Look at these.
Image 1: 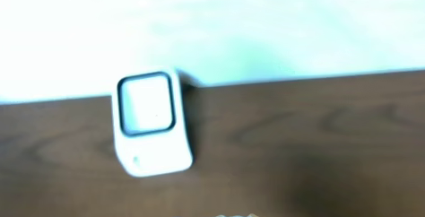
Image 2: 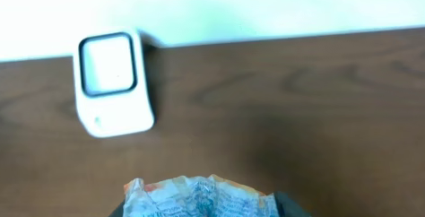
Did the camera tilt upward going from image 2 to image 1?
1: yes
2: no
1: yes
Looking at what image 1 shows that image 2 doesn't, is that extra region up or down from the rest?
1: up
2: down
1: up
